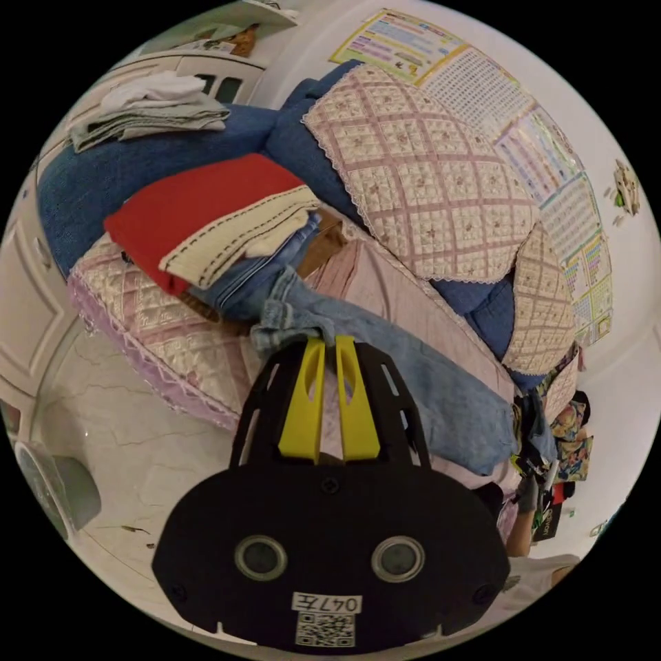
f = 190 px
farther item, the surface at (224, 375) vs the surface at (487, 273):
surface at (487, 273)
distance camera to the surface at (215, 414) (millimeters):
304
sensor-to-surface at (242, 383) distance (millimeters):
324
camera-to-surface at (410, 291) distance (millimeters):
735
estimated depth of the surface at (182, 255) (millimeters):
223
